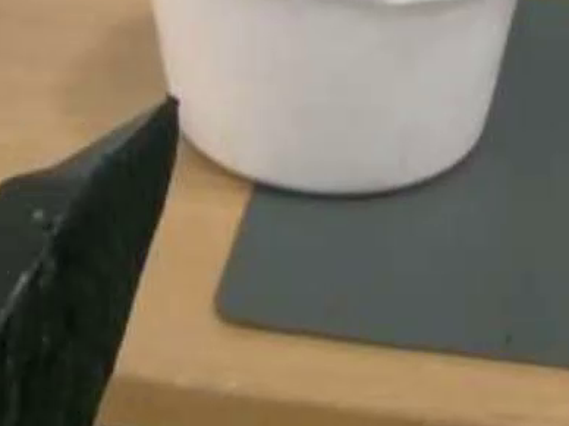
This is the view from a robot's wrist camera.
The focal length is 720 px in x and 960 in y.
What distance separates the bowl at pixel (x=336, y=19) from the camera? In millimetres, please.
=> about 323 mm
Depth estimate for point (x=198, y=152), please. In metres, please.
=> about 0.409 m
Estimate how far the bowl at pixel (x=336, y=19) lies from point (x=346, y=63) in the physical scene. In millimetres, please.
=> about 19 mm
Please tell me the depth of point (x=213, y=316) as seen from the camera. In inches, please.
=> about 12.4 in
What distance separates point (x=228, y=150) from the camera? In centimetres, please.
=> about 38.3 cm
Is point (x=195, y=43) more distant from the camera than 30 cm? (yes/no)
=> yes
